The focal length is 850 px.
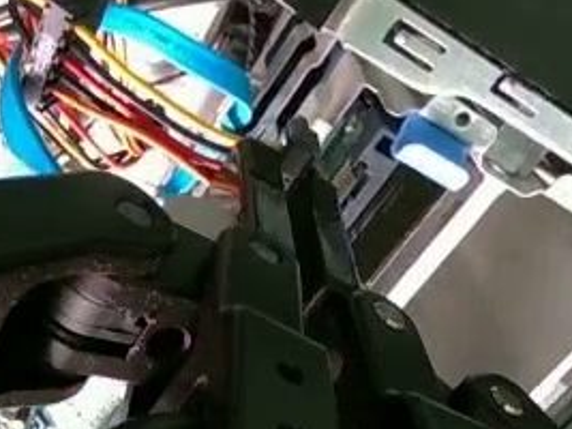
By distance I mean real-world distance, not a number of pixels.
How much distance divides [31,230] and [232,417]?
3.4 centimetres

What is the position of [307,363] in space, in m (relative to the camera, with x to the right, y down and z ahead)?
(0.002, 0.017, 0.097)

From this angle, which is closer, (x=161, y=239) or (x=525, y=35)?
(x=161, y=239)

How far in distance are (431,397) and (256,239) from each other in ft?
0.12

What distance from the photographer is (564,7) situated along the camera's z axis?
16.4cm

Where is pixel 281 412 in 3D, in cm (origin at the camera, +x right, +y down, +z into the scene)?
(-0.1, 2.0, 8.6)

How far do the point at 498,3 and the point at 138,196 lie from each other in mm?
83

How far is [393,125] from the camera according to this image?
19.5cm

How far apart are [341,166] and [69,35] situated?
7.2 cm

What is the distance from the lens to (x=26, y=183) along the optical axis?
105mm

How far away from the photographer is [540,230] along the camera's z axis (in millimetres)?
281

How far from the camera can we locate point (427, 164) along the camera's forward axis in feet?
0.62

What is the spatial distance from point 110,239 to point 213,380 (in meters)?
0.03

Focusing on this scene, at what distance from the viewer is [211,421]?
0.286ft

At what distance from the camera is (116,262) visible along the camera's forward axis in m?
0.11

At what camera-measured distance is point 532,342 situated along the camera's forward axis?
0.26 m

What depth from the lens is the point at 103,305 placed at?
4.26 inches

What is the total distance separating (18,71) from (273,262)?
7.2 cm

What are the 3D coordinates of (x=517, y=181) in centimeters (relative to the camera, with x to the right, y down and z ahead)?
(5.3, -0.7, 20.2)
